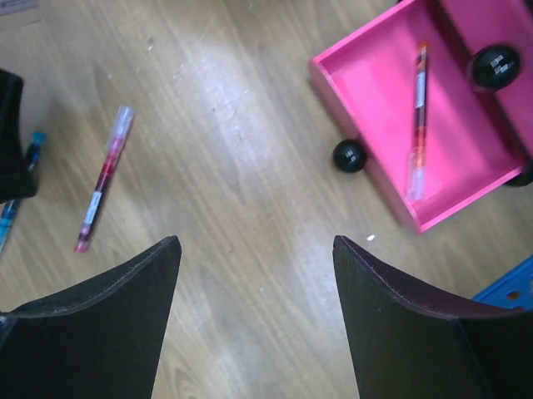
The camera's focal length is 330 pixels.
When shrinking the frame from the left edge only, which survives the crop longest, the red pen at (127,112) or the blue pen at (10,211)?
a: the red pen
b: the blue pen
a
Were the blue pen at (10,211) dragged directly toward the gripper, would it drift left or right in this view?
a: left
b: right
b
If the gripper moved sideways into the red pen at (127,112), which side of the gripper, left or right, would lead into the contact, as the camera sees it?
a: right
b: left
b
